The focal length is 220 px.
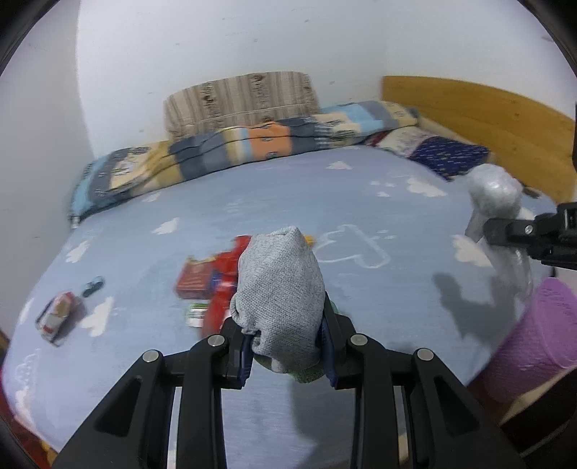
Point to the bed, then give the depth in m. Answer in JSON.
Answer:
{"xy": [360, 188], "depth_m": 0.566}

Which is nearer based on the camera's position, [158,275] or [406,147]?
[158,275]

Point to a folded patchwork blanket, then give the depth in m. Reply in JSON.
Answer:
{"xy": [216, 152], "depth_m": 0.797}

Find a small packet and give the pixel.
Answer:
[58,316]

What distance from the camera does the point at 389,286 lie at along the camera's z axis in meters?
0.290

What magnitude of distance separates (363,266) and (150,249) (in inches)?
17.40

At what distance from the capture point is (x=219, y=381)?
0.064 metres

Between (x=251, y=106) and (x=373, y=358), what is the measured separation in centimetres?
113.3

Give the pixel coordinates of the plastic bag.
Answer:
(496, 201)

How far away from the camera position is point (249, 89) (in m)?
0.903

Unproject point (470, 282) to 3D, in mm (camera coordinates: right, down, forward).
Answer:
(294, 68, 263)

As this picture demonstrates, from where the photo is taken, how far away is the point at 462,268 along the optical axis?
11.37 inches

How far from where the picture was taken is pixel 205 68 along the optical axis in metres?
0.850

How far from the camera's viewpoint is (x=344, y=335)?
0.082 meters

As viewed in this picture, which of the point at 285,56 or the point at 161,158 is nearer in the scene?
the point at 161,158

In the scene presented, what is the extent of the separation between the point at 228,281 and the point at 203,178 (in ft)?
2.150

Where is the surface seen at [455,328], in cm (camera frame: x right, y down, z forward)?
(22.1, 11.7, 21.4)

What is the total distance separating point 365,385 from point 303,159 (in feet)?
2.797

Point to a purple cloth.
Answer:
(541, 335)

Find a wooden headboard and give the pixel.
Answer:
(486, 119)

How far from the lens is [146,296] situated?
1.042 ft

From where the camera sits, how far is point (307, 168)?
740mm

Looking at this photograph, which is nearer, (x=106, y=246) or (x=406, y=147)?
(x=106, y=246)
